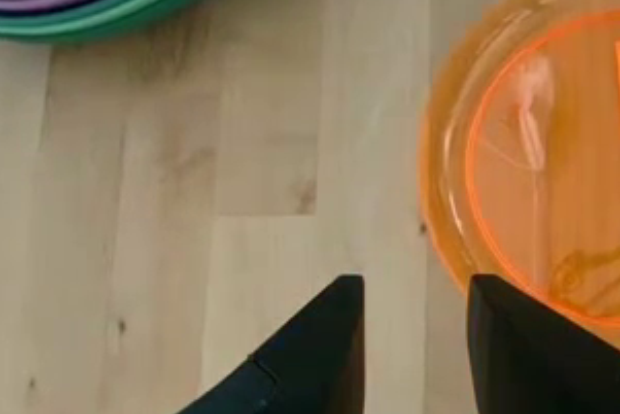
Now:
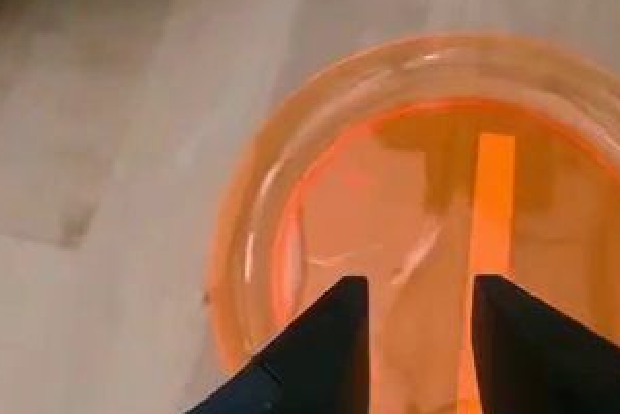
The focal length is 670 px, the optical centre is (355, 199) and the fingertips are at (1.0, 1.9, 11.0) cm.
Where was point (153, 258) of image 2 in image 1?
[372, 207]
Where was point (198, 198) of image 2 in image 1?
[394, 152]
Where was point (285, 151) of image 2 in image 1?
[458, 99]
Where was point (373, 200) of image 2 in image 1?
[537, 120]
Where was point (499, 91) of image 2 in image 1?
out of view
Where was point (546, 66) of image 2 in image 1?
out of view
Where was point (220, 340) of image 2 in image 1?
[444, 258]
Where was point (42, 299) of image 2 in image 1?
[298, 257]
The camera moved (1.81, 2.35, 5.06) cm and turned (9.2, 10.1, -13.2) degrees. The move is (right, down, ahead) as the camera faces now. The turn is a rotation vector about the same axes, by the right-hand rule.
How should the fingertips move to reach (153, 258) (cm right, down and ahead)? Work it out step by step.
Match in image 1: (372, 207)
Lens distortion: small
Corrected for the turn = (372, 207) rotated by (-9.2, -10.1, 13.2) degrees = (238, 306)
Disparity in x = 238 − 153 = 85 px
Pixels from centre = 238 − 355 = -117 px
Depth = (focal length × move right − pixels from centre × move ahead) ÷ disparity = (670 × 1.81 − (-117) × 5.06) ÷ 85 = (1212.7 − (-592.02)) ÷ 85 = 1804.72 ÷ 85 = 21.2 cm
Right of the camera = (x − centre x) × depth ÷ focal length = (153 − 355) × 21.2 ÷ 670 = -6.4 cm
Down from the camera = (y − centre y) × depth ÷ focal length = (258 − 199) × 21.2 ÷ 670 = 1.9 cm
From the fingertips = (right, down, depth) − fingertips = (-6.4, 1.9, 21.2) − (1.0, 1.9, 11.0) = (-7.4, 0.0, 10.2) cm
Between the fingers? no
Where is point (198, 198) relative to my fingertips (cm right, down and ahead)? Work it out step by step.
Match in image 1: (394, 152)
Lens distortion: small
Corrected for the turn = (394, 152) rotated by (-9.2, -10.1, 13.2) degrees = (274, 256)
Disparity in x = 274 − 198 = 76 px
Pixels from centre = 274 − 355 = -81 px
Depth = (focal length × move right − pixels from centre × move ahead) ÷ disparity = (670 × 1.81 − (-81) × 5.06) ÷ 76 = (1212.7 − (-409.86)) ÷ 76 = 1622.56 ÷ 76 = 21.3 cm
Right of the camera = (x − centre x) × depth ÷ focal length = (198 − 355) × 21.3 ÷ 670 = -5.0 cm
Down from the camera = (y − centre y) × depth ÷ focal length = (198 − 199) × 21.3 ÷ 670 = 0.0 cm
From the fingertips = (right, down, depth) − fingertips = (-5.0, 0.0, 21.3) − (1.0, 1.9, 11.0) = (-6.0, -1.9, 10.3) cm
Between the fingers? no
